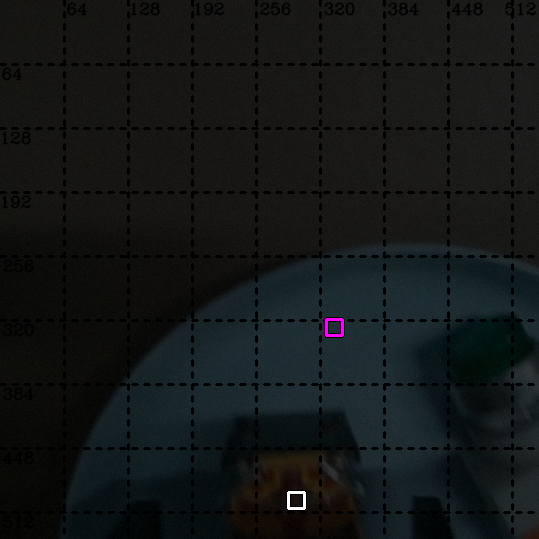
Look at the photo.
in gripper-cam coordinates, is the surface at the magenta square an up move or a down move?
up
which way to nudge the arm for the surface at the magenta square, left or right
right
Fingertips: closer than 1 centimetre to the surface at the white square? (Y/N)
N
